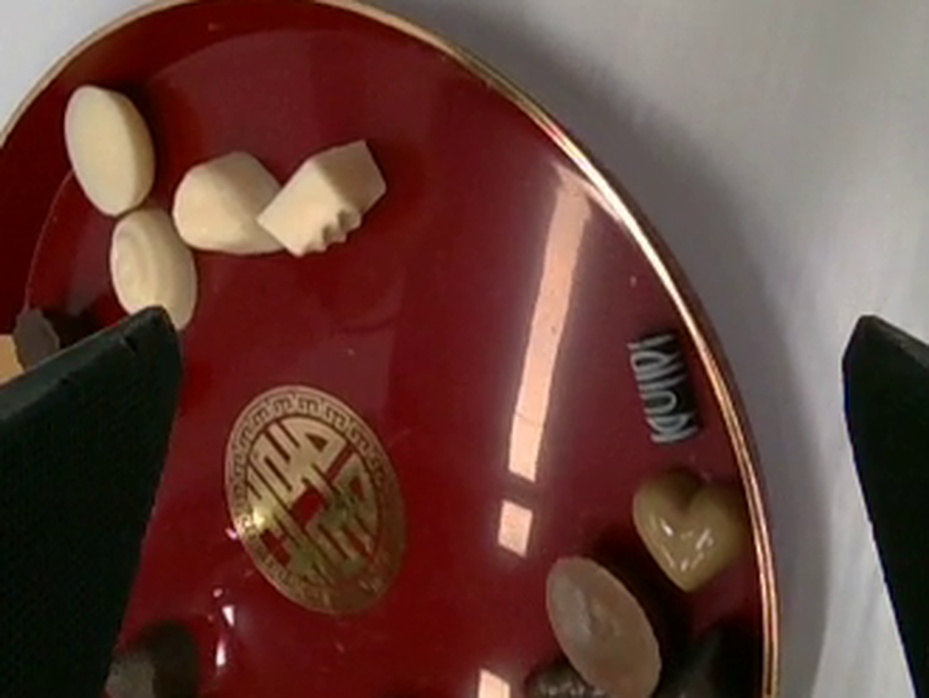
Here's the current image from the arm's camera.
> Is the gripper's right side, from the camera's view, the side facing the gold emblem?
No
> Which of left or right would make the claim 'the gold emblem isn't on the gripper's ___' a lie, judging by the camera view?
Left
